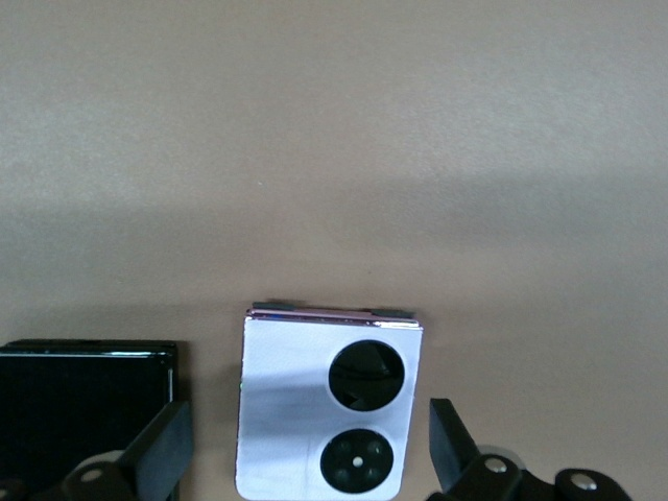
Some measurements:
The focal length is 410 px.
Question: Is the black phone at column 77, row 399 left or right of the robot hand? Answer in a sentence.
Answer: The lateral correction needed for the black phone at column 77, row 399 is to the left.

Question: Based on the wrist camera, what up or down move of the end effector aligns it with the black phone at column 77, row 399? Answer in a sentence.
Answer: According to the wrist camera, the black phone at column 77, row 399 sits relative to the claw's center line at 3 millimeters up.

